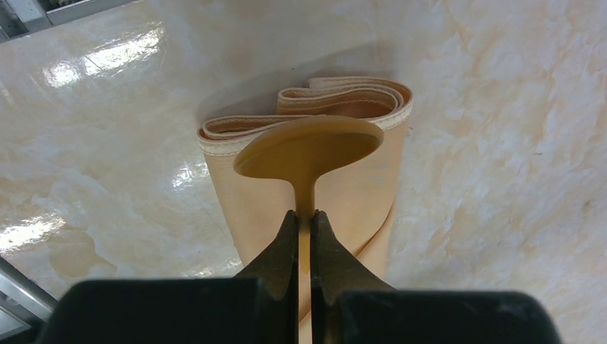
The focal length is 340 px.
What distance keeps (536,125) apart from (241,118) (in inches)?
7.51

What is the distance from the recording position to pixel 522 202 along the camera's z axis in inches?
10.26

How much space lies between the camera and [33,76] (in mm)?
136

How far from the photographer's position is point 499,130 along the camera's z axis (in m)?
0.21

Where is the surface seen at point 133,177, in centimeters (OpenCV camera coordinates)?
(-8.6, 0.3, 17.1)

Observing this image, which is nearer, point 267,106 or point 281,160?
point 281,160

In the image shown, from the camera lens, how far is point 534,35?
0.18 metres

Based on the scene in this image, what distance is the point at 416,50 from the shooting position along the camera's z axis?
0.557 feet

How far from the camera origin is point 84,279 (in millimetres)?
199

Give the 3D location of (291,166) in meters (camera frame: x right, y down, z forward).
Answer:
(-0.005, -0.002, 0.127)

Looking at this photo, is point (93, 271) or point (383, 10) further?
point (93, 271)

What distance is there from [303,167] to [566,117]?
0.20 metres

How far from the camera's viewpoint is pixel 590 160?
9.94 inches

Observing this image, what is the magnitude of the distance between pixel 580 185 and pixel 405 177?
16.7cm

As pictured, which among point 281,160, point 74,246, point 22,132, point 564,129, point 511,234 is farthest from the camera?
point 511,234

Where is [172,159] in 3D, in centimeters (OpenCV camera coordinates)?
(-6.6, -0.6, 17.1)

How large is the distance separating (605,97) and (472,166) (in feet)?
0.32

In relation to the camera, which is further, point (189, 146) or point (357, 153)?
point (189, 146)

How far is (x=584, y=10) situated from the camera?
18.0 cm

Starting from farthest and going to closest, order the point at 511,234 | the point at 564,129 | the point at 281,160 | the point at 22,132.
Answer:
the point at 511,234
the point at 564,129
the point at 22,132
the point at 281,160

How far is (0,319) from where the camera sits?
0.20 metres

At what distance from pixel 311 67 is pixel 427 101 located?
7.1 cm

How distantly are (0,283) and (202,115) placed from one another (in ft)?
0.49
